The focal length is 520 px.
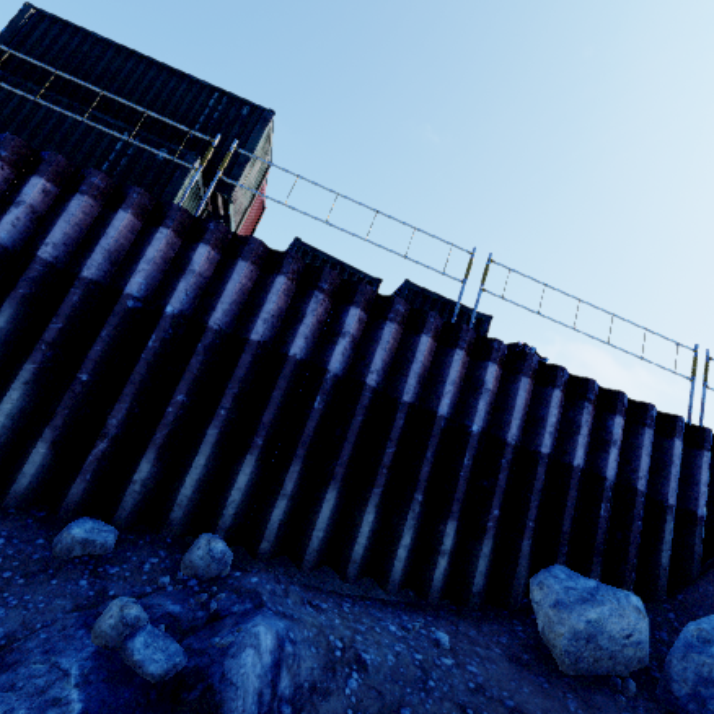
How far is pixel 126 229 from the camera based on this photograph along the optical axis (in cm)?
630

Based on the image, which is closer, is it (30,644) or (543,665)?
(30,644)

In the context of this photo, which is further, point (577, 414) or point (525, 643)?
point (577, 414)

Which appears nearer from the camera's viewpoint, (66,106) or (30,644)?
(30,644)

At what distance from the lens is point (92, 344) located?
19.7ft

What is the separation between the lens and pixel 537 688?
4.91m

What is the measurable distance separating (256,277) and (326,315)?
1000mm

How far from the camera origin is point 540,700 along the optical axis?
475cm

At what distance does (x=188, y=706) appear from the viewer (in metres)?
3.88

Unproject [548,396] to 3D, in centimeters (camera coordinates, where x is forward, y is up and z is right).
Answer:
(707, -51, 264)

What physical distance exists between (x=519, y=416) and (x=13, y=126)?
34.2ft

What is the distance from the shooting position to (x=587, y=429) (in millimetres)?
7088

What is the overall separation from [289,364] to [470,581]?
333 centimetres

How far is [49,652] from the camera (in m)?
4.08

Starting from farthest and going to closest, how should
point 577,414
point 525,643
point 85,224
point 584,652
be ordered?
point 577,414 > point 85,224 > point 525,643 > point 584,652

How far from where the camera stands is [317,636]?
186 inches

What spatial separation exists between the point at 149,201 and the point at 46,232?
3.78 ft

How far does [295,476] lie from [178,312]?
2340mm

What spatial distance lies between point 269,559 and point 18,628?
236 cm

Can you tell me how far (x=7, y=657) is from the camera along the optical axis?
157 inches

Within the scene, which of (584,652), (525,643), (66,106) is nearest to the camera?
(584,652)

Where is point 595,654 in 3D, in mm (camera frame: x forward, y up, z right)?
(5202, -2779, 2294)

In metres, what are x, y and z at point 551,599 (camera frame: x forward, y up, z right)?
(5.41, -2.36, 1.96)
